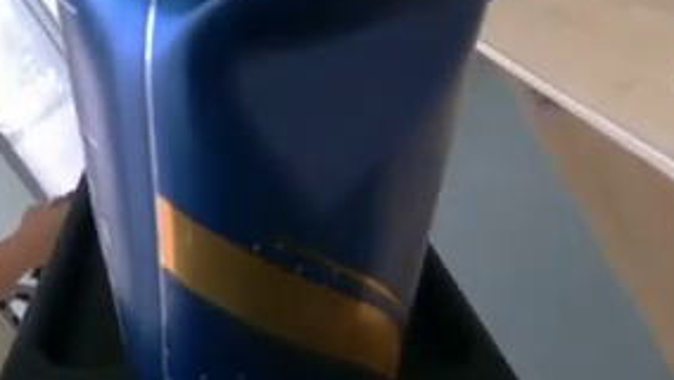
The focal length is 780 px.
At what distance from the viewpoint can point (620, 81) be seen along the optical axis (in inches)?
25.70

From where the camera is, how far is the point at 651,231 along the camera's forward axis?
1.116 metres

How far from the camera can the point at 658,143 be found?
0.533 metres

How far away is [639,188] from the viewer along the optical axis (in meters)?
1.079

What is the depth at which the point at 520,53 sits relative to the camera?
86.4 cm
